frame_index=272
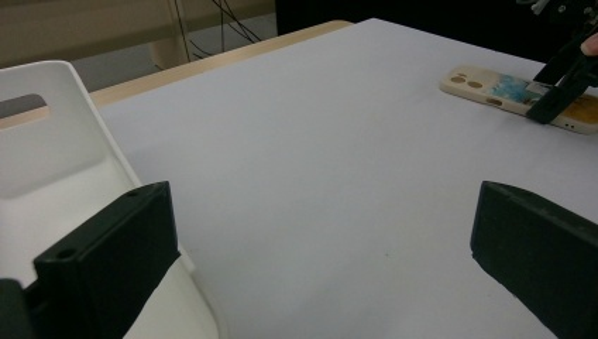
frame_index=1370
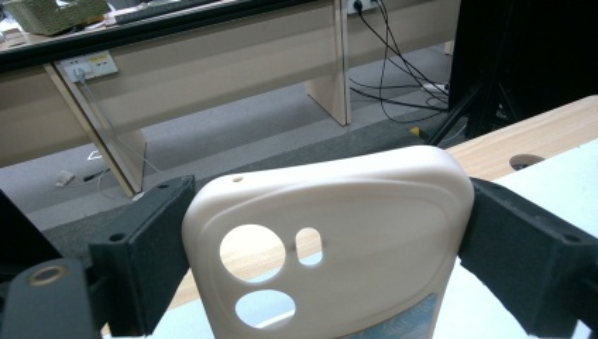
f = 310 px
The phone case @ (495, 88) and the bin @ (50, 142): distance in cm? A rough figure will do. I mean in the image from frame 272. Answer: around 48 centimeters
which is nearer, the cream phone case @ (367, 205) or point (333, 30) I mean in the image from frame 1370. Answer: the cream phone case @ (367, 205)
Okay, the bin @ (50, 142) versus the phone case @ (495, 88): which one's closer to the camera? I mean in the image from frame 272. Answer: the bin
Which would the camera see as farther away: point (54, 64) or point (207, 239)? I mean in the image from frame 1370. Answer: point (54, 64)
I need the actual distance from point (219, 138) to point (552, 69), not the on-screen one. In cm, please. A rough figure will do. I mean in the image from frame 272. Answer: around 41 centimeters
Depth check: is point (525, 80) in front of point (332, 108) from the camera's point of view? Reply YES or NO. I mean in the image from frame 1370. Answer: YES
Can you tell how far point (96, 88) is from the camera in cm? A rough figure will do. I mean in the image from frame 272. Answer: around 186 centimeters
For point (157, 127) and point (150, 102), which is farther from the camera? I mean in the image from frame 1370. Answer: point (157, 127)
